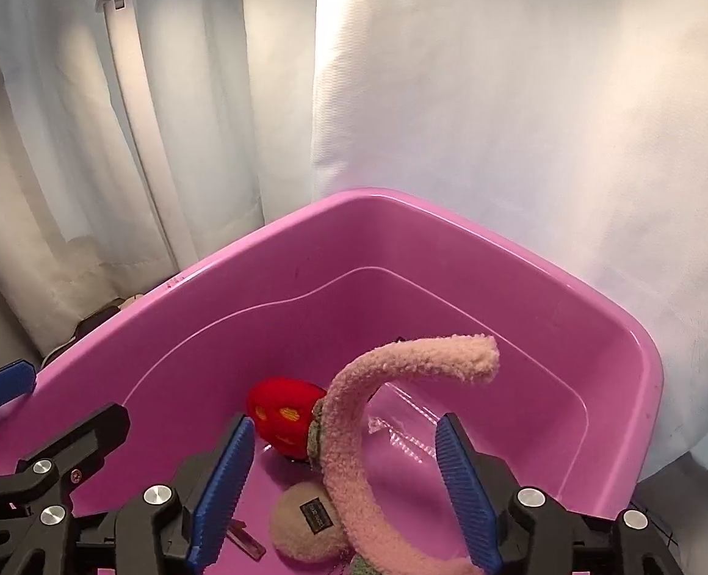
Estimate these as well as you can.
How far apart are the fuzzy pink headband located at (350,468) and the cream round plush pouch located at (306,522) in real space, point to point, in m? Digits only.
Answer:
0.061
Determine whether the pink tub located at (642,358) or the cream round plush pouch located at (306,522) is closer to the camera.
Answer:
pink tub
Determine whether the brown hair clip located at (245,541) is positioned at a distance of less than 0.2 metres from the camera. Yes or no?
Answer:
no
